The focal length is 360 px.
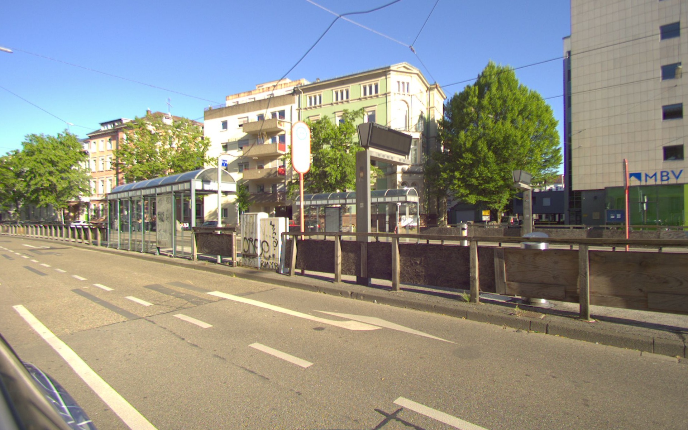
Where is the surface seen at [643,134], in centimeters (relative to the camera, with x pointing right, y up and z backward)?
(2592, 653, -3039)

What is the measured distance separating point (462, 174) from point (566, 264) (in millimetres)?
28210

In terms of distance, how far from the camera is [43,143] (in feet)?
177

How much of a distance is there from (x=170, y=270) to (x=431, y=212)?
3364 centimetres

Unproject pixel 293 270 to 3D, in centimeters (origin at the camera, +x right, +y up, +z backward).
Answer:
(-104, -126, -828)

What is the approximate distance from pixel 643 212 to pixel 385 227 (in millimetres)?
20389

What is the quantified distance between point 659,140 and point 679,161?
2.20 metres

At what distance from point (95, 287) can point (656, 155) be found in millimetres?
39262

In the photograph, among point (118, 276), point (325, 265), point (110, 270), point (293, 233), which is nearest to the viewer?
point (325, 265)

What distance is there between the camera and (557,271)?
482 centimetres

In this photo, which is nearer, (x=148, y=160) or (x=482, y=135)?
(x=482, y=135)

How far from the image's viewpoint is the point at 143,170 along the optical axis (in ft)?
130

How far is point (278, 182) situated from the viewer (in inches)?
1651

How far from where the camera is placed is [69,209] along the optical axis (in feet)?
208

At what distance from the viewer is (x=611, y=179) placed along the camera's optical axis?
31.9 meters

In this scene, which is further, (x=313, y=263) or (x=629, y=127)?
(x=629, y=127)

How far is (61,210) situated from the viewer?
6545 cm

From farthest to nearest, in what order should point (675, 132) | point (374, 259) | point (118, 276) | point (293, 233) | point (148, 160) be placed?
1. point (148, 160)
2. point (675, 132)
3. point (118, 276)
4. point (293, 233)
5. point (374, 259)

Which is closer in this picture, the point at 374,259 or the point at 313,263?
the point at 374,259

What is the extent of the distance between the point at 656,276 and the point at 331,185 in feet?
96.1

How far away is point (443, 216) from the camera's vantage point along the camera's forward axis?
40.7 meters

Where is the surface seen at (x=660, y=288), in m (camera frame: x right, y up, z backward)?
(3.72, -0.85, -4.13)

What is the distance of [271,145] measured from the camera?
40646 mm
